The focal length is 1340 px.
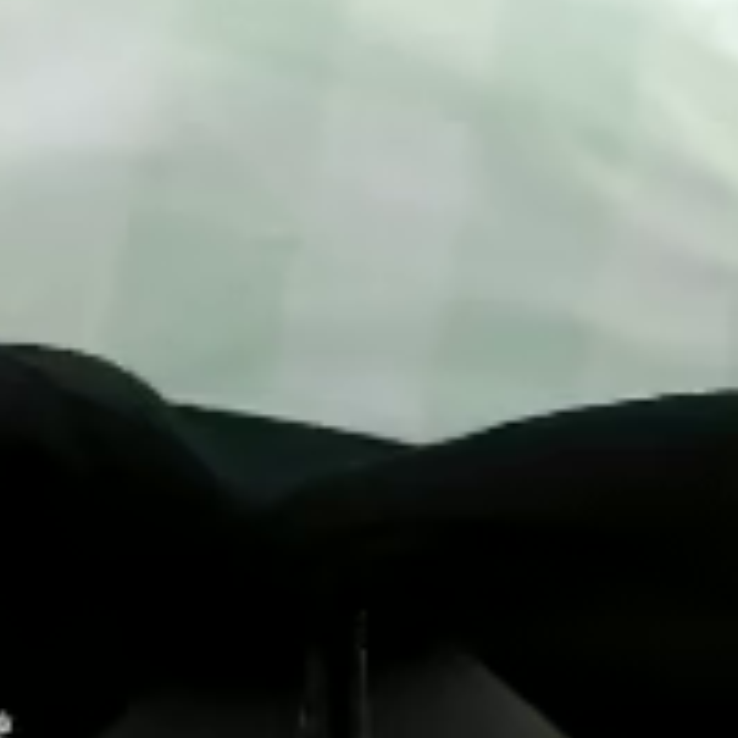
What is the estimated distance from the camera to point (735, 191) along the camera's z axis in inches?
12.75

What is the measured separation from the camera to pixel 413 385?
0.974 ft

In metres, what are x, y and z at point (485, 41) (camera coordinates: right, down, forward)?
(0.027, -0.076, 0.310)

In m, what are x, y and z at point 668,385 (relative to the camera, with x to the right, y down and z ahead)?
(0.070, 0.004, 0.314)

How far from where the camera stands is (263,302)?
29.0 cm

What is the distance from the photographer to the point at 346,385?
29.3 centimetres

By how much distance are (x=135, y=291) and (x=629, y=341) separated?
0.114 m

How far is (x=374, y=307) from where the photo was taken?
0.972ft

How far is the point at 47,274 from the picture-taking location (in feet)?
0.913

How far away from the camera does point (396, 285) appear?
29.8 centimetres

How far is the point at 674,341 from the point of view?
0.315 meters

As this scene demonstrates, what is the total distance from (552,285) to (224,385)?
0.080 metres

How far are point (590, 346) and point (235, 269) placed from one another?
3.32 inches

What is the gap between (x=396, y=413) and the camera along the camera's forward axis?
295 millimetres

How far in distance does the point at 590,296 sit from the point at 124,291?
107 millimetres

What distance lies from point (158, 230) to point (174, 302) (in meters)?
0.016

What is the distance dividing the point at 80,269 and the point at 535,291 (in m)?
0.102

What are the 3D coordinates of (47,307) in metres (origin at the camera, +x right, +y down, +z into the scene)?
(-0.067, -0.013, 0.278)
